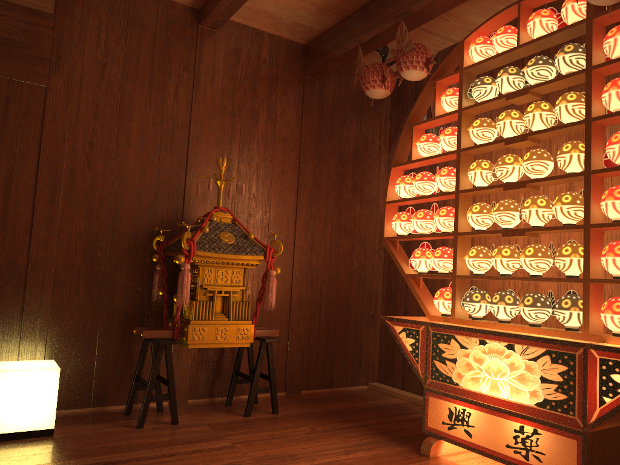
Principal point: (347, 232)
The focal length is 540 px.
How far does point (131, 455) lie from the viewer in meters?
2.33

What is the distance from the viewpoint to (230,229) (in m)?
3.10

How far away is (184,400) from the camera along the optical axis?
3318 mm

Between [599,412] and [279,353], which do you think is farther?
[279,353]

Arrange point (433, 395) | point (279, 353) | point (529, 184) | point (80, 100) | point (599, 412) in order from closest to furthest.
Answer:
point (599, 412) < point (529, 184) < point (433, 395) < point (80, 100) < point (279, 353)

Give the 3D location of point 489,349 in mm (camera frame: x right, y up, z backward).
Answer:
(628, -515, -2366)

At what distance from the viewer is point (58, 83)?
300cm

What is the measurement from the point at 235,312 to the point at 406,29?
1.80 metres

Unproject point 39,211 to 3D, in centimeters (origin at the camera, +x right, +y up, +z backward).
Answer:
(-168, 11, -292)

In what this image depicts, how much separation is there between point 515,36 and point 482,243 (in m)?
1.31

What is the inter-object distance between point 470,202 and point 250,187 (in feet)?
5.07

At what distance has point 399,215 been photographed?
10.4ft

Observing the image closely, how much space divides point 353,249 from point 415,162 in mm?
1191

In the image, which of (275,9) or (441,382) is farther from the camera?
(275,9)

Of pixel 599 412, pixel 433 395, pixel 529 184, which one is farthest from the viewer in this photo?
pixel 433 395

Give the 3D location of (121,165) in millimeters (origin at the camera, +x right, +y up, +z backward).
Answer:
(-1344, 398, -3182)

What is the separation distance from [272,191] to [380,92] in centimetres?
109

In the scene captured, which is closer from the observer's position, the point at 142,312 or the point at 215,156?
the point at 142,312

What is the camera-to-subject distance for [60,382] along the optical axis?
2.95 meters

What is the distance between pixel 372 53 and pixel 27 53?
2275 millimetres

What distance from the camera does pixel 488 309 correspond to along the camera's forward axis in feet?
8.65

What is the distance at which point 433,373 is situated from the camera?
264 centimetres

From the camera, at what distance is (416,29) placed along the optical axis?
3.65m
